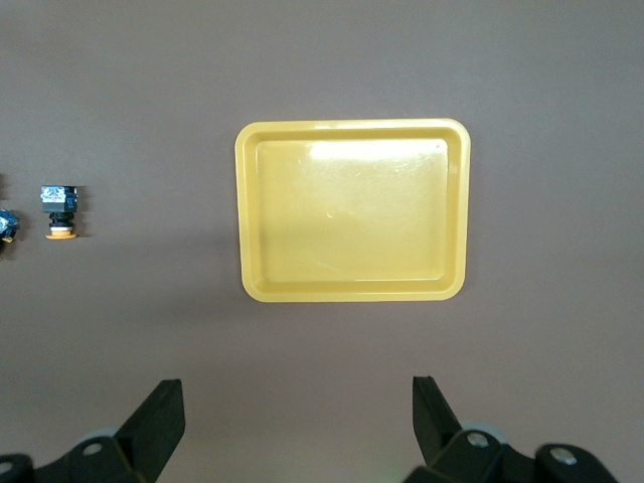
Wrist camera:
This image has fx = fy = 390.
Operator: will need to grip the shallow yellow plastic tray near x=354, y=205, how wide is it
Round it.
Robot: The real-world width of the shallow yellow plastic tray near x=354, y=205 is close to 33 cm.
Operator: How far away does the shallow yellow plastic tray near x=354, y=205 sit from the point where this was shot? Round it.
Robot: From where the picture was taken, the shallow yellow plastic tray near x=354, y=205 is about 59 cm away.
